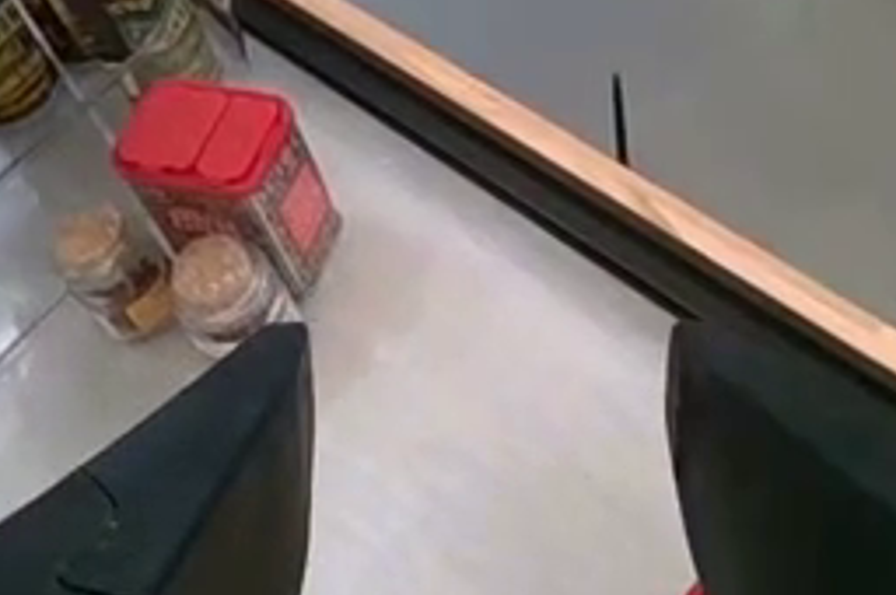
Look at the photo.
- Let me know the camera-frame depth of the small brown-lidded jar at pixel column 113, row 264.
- Measured from the camera, the small brown-lidded jar at pixel column 113, row 264 is 0.45 m away.
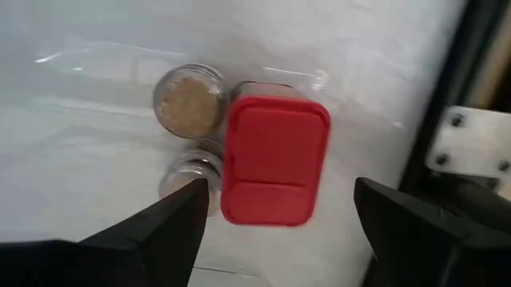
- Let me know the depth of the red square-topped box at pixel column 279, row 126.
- Measured from the camera, the red square-topped box at pixel column 279, row 126 is 0.11 m away.
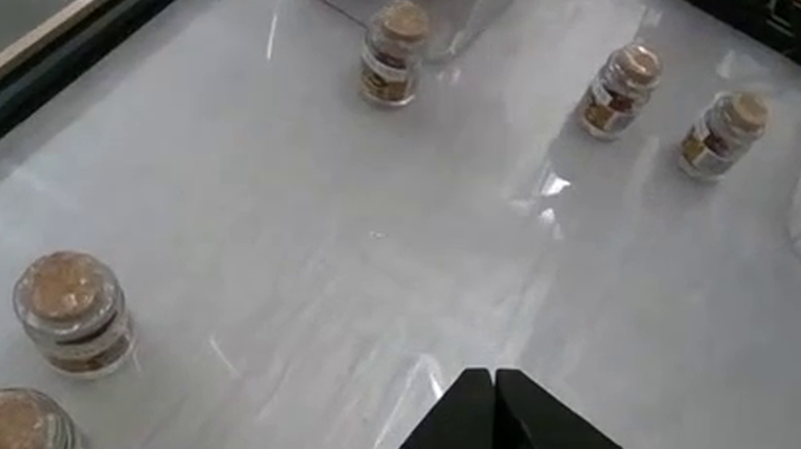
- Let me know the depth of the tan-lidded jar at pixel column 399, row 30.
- Measured from the camera, the tan-lidded jar at pixel column 399, row 30 is 0.38 m away.
